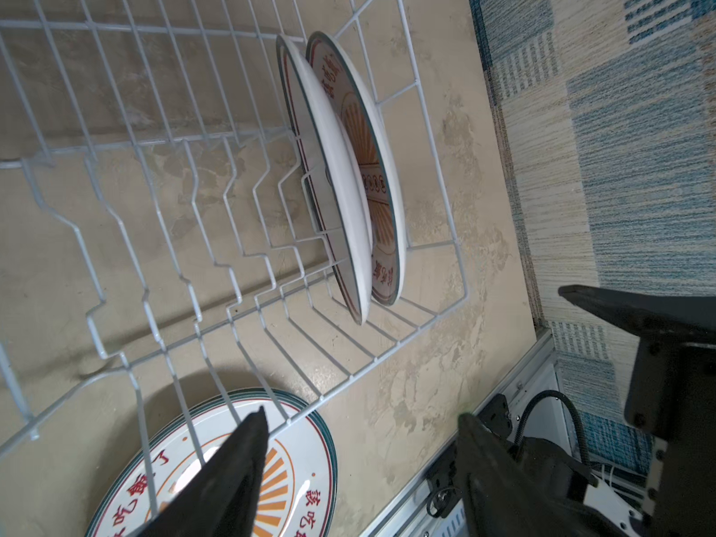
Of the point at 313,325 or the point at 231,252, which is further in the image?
the point at 313,325

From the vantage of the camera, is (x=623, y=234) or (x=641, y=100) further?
(x=623, y=234)

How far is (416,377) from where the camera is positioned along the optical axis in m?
0.42

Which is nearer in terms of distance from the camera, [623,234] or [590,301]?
[590,301]

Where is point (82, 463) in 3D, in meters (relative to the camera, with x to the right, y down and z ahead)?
(-0.204, 0.135, 0.228)

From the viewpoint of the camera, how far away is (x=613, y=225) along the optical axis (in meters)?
0.50

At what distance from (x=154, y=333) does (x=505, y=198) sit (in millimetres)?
565

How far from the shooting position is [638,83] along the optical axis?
42.0 cm

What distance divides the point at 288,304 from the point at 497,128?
535 millimetres

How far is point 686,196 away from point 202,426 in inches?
25.86

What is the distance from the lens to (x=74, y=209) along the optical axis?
22.5 cm

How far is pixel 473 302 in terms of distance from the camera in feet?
1.62

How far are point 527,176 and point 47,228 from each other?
678mm

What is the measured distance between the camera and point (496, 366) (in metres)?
0.53

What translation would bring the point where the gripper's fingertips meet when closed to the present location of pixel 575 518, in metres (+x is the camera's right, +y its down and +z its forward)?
(0.122, 0.082, 0.074)

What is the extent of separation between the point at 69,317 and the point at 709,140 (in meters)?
0.72

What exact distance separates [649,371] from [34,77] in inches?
17.56

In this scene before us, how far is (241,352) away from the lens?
11.44 inches

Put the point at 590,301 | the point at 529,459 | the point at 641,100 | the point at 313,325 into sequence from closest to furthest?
the point at 590,301, the point at 313,325, the point at 529,459, the point at 641,100

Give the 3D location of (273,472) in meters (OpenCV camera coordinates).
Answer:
(-0.082, 0.185, 0.297)

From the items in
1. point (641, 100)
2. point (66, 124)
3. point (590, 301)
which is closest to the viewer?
point (590, 301)

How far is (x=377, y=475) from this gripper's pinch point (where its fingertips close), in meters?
0.34

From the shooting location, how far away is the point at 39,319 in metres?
0.21

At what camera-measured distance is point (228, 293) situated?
285 millimetres

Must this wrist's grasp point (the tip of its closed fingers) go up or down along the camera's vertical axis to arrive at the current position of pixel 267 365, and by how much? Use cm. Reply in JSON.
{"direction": "down", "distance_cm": 4.3}

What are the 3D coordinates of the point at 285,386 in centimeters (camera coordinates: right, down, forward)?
(-7.5, 11.4, 31.5)

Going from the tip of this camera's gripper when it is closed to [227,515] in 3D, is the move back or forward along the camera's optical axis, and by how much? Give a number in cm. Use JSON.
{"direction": "back", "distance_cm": 3.8}
